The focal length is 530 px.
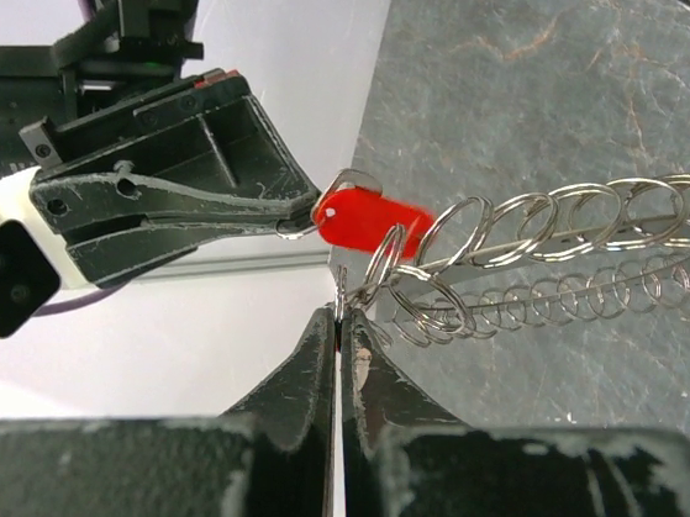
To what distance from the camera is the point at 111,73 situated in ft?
0.99

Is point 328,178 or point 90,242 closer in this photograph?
point 90,242

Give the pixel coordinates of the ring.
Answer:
(617, 238)

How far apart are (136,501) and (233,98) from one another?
219 mm

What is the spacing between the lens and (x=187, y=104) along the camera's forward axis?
22.5 centimetres

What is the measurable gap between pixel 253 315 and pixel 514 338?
0.58 meters

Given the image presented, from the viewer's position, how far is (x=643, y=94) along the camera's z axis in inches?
15.78

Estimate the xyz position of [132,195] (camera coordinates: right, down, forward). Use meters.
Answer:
(-0.084, -0.025, 0.210)

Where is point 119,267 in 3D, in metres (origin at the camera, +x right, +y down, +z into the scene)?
(-0.098, 0.004, 0.232)

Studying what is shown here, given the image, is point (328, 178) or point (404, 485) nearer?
point (404, 485)

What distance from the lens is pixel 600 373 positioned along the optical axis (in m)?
0.46

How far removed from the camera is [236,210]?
19.0 centimetres

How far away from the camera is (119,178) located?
8.15 inches

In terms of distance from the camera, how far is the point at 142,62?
1.003 feet

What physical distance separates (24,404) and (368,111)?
0.71 metres

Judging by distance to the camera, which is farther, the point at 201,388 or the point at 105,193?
the point at 201,388

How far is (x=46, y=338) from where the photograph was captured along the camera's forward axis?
0.91 m

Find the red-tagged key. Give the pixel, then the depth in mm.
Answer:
[370, 223], 176 mm

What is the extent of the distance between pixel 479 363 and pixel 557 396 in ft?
0.42
